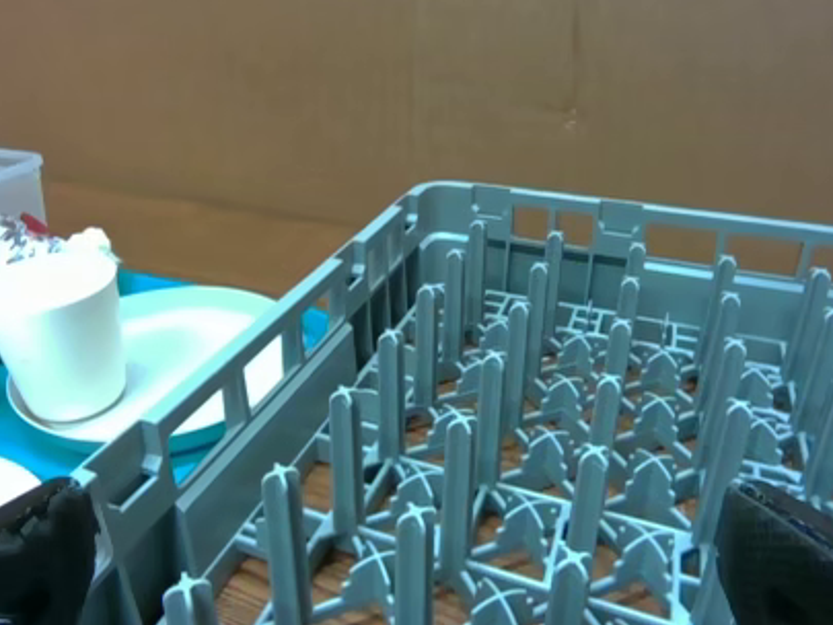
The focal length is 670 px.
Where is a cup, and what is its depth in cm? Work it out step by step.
Location: (48, 297)
Endpoints: (41, 256), (56, 420)
Span in pixels = sqrt((56 - 41)**2 + (420 - 256)**2) = 165 px
Actual span ~ 10.0 cm
Depth = focal length * actual span / span in pixels = 670 * 10.0 / 165 = 40.6 cm
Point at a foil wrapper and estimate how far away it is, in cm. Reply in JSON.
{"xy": [3, 241], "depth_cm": 46.6}
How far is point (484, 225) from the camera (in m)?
0.468
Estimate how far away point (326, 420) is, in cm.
38.0
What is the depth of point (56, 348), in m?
0.368
